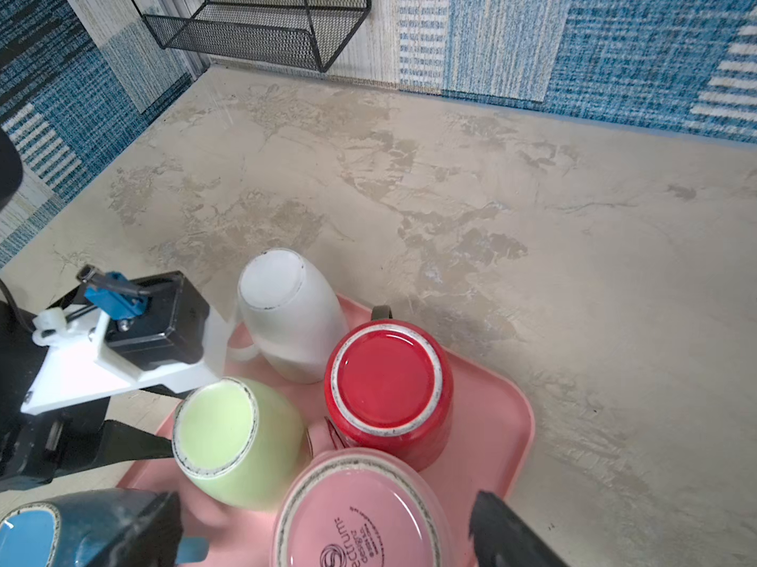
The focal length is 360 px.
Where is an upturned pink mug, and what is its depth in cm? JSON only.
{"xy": [363, 550], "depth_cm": 16.2}
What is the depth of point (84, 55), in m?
0.582
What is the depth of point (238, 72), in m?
0.643
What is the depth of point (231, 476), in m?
0.211
